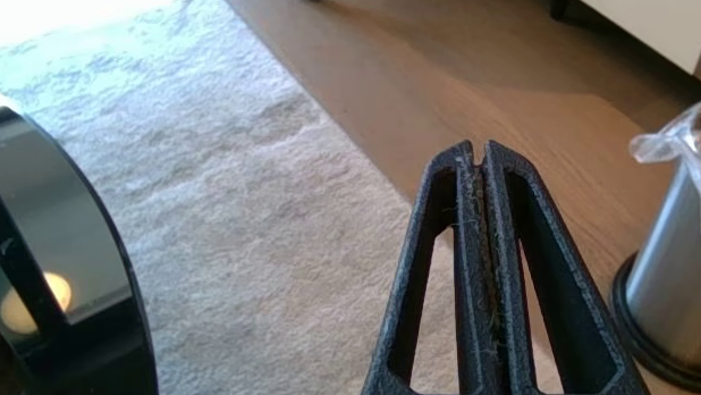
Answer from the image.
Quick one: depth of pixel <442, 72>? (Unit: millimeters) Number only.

1338

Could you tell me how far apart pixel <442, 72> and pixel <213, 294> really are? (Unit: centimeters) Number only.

60.1

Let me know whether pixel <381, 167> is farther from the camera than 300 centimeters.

nope

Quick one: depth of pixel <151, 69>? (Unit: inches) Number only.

53.0

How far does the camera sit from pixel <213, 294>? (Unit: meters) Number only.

0.998

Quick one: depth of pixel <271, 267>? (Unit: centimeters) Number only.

102.9

